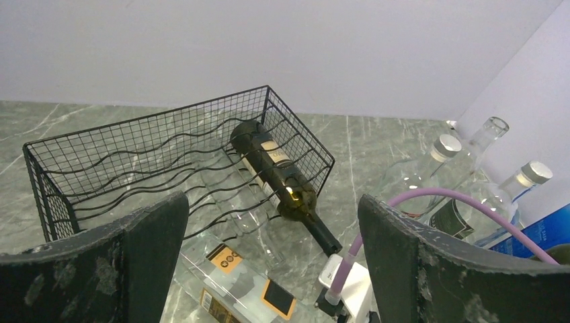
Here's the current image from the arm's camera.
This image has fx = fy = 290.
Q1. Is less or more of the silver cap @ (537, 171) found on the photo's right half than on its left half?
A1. more

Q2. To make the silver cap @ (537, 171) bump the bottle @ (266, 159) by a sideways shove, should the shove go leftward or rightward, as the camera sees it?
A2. leftward

